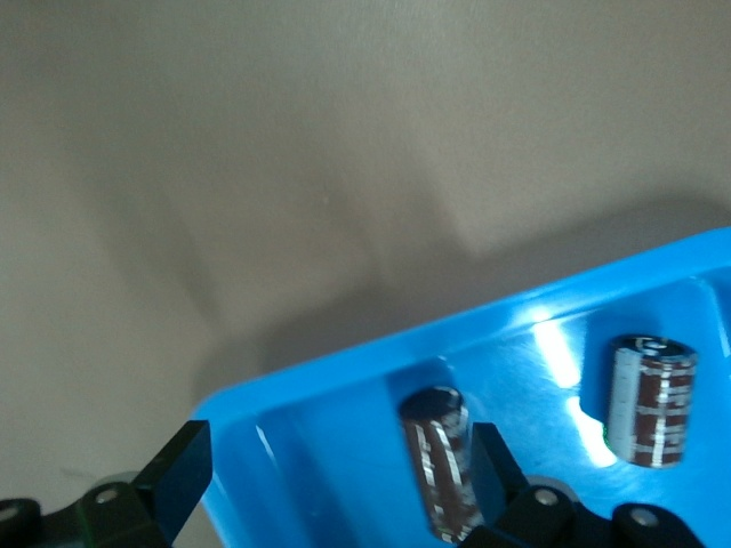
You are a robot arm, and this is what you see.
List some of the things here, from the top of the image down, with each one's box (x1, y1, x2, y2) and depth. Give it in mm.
- blue plastic tray: [195, 229, 731, 548]; 221 mm
- brown cylindrical battery: [605, 336, 697, 468]; 166 mm
- brown cylindrical battery: [399, 387, 482, 542]; 177 mm

